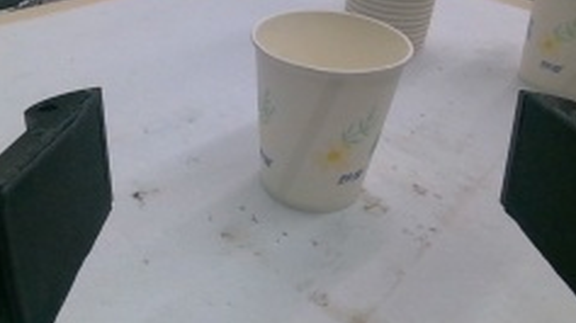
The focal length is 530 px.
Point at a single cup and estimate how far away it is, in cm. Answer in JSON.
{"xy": [329, 108], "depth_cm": 22.2}
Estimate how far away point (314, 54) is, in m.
0.269
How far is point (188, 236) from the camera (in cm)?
23.8
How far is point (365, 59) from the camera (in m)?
0.263
